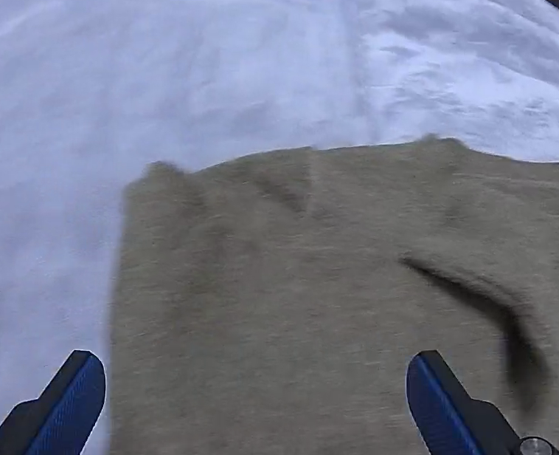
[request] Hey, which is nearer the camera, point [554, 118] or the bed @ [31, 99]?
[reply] The bed @ [31, 99]
